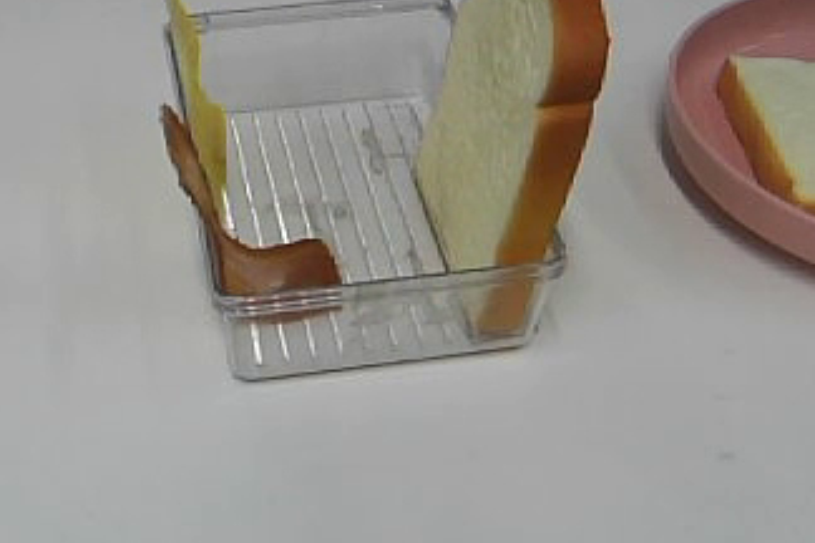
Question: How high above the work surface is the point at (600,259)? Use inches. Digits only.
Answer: 0.0

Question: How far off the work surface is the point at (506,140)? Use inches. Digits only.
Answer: 3.1

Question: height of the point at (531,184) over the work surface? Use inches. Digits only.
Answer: 3.0

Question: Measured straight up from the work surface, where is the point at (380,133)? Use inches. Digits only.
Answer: 0.0

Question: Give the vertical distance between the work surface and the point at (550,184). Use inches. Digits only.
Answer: 3.0

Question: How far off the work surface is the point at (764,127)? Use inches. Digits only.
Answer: 1.0

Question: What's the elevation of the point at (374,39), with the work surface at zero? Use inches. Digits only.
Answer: 1.1

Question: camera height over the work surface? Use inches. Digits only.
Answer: 14.1

